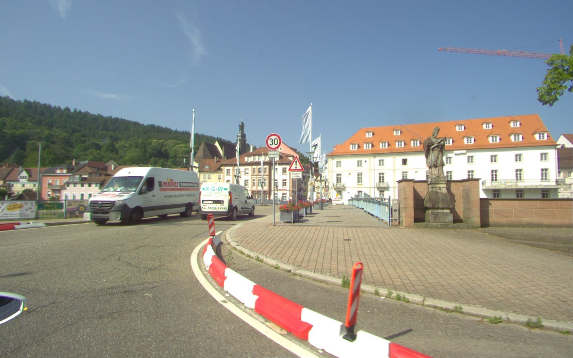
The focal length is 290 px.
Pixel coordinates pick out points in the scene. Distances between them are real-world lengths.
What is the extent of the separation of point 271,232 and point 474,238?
594 cm

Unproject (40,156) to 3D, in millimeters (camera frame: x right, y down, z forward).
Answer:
(-11571, -1259, 13753)

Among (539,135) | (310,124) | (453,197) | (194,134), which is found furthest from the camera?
(539,135)

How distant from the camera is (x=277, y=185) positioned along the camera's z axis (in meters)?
62.8

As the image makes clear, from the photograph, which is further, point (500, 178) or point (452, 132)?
point (452, 132)

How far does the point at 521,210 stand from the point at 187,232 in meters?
11.4

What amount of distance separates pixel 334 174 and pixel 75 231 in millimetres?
57588

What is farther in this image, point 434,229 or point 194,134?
point 194,134

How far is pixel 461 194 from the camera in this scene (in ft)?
34.5

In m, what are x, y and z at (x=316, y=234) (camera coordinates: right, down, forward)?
(0.89, 1.44, 8.86)

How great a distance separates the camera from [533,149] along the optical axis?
2070 inches

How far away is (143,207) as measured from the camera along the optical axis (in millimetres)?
13184

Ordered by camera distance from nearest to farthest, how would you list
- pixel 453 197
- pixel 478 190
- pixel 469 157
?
pixel 478 190, pixel 453 197, pixel 469 157

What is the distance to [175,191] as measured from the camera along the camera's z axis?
51.0 ft

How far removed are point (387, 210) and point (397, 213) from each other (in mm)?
528

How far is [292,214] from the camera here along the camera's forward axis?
1158 centimetres

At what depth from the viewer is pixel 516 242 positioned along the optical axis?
8002mm

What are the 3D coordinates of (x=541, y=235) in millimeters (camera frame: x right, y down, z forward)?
(7028, 1350, 8074)

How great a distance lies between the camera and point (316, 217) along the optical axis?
48.8ft

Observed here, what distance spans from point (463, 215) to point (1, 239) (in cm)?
1468

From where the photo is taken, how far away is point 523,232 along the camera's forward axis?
8653 mm

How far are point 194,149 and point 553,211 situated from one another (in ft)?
80.0

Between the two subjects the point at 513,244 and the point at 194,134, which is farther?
the point at 194,134
